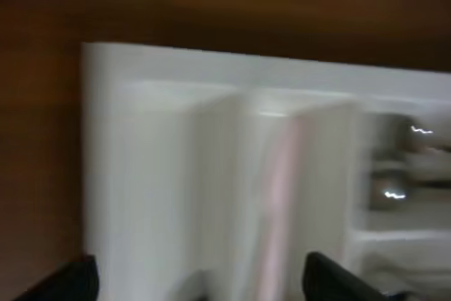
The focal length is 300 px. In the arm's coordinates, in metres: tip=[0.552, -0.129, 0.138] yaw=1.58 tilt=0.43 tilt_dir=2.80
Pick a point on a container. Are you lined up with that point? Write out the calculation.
Container: at (184, 64)
Spot straight below the gripper: (173, 197)
Error right in the picture ≈ 0.004 m
Error up in the picture ≈ 0.090 m
Picture right, in the arm's axes = (cos(yaw), sin(yaw)) = (cos(1.58), sin(1.58)) = (-0.009, 1.000)
Picture up, in the arm's axes = (-sin(yaw), cos(yaw)) = (-1.000, -0.009)
Move = error right * picture right + error up * picture up = 0.004 * (-0.009, 1.000) + 0.090 * (-1.000, -0.009) = (-0.090, 0.003) m
Target = tip + move = (0.552, -0.129) + (-0.090, 0.003) = (0.462, -0.126) m
Length of the move = sqrt((-0.090)^2 + 0.003^2) = 0.090 m
Lined up (within 0.02 m)? 0.090 >= 0.02, so no
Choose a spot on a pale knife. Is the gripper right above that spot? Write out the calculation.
Pale knife: at (279, 209)
Spot straight below the gripper: (173, 197)
Error right in the picture ≈ 0.088 m
Error up in the picture ≈ -0.012 m
Picture right, in the arm's axes = (cos(yaw), sin(yaw)) = (cos(1.58), sin(1.58)) = (-0.009, 1.000)
Picture up, in the arm's axes = (-sin(yaw), cos(yaw)) = (-1.000, -0.009)
Move = error right * picture right + error up * picture up = 0.088 * (-0.009, 1.000) + (-0.012) * (-1.000, -0.009) = (0.011, 0.088) m
Target = tip + move = (0.552, -0.129) + (0.011, 0.088) = (0.563, -0.041) m
Length of the move = sqrt(0.011^2 + 0.088^2) = 0.089 m
Lined up (within 0.02 m)? 0.089 >= 0.02, so no
